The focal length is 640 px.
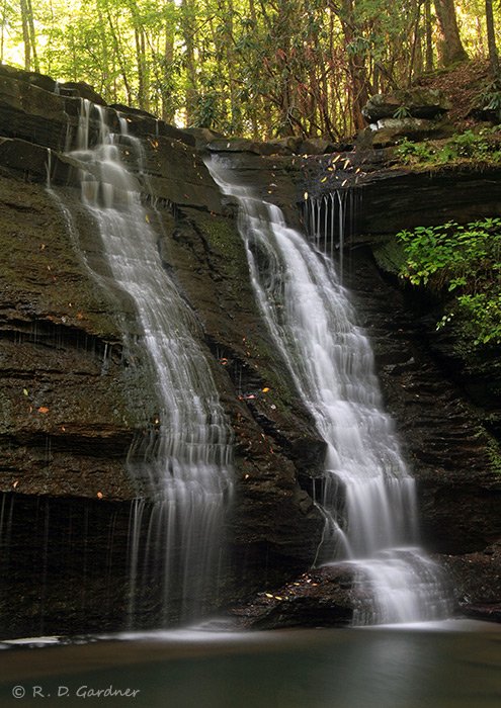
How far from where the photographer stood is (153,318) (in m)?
7.26

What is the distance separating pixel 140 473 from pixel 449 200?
25.2 ft

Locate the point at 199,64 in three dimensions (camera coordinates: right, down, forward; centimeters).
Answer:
(-150, -861, 1888)

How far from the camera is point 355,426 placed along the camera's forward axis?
8648mm

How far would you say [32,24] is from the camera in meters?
20.7

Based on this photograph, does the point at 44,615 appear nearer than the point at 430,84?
Yes

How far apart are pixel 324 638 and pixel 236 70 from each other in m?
16.1

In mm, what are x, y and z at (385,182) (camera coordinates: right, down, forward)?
(2320, -2956, 10953)

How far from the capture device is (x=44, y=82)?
11.6 meters

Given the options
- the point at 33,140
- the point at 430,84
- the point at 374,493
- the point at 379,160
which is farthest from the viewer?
the point at 430,84

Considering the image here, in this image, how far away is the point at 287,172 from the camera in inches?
488

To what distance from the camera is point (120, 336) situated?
6.67 meters

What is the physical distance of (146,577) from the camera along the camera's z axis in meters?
5.78

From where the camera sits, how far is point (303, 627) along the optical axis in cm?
620

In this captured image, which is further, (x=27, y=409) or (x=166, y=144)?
(x=166, y=144)

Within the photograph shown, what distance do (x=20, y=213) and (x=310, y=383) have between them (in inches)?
169

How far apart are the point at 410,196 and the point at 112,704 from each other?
926 centimetres

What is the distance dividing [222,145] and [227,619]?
9778 mm

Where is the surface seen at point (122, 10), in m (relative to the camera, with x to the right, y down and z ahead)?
(-4.15, -11.19, 20.70)

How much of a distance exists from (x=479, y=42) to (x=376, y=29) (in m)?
7.68

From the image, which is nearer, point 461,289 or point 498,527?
point 498,527

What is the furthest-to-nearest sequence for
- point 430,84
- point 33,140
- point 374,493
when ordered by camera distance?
point 430,84 > point 33,140 > point 374,493

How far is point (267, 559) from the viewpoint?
6410 millimetres
